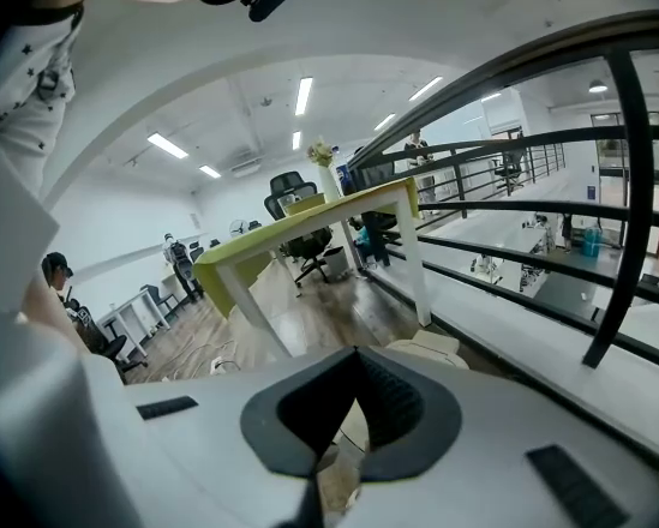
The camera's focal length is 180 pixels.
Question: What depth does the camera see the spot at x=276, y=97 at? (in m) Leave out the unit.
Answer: 3.132

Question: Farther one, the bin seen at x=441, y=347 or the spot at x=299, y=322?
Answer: spot at x=299, y=322

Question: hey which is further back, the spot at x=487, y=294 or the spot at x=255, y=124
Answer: spot at x=255, y=124

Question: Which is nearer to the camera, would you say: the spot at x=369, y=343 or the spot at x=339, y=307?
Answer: spot at x=369, y=343

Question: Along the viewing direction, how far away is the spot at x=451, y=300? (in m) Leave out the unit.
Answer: 0.829

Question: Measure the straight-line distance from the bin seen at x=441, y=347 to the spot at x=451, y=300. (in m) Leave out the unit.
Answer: 0.653

